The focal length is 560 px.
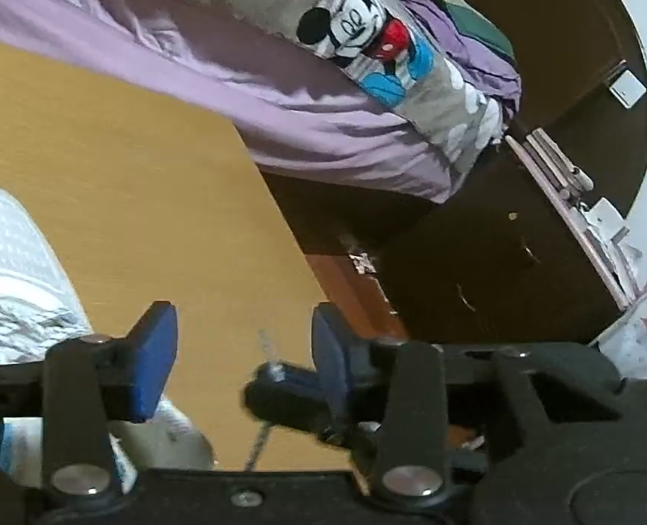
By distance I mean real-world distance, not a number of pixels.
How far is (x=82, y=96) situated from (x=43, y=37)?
0.319 feet

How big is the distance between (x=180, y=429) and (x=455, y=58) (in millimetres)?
1108

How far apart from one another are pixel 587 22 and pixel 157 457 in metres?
1.597

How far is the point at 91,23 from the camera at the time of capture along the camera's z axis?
1.674 feet

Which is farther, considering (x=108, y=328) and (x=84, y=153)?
(x=84, y=153)

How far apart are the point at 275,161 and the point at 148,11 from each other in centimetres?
33.5

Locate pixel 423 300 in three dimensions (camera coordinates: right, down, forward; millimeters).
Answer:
(246, 96, 1357)

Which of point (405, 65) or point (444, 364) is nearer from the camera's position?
point (444, 364)

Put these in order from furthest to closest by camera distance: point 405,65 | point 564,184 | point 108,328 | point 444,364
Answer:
point 564,184
point 405,65
point 108,328
point 444,364

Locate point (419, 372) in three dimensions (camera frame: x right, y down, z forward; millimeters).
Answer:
(17, 20, 98)

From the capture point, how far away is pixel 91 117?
17.18 inches

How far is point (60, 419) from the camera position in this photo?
2.88 inches

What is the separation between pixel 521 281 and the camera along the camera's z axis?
1216 millimetres

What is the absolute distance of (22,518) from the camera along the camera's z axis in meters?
0.051

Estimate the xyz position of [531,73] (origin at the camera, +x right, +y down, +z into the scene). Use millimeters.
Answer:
(578, -490, 1379)

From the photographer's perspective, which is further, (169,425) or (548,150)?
(548,150)

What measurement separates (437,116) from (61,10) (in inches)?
31.29

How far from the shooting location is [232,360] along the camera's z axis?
39.6 cm

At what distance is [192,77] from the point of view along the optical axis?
0.656 meters

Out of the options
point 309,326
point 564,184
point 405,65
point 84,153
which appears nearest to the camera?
point 84,153

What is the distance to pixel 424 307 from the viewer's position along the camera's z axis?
1.353 m

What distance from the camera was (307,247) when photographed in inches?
48.73

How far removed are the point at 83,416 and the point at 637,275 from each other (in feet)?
4.790
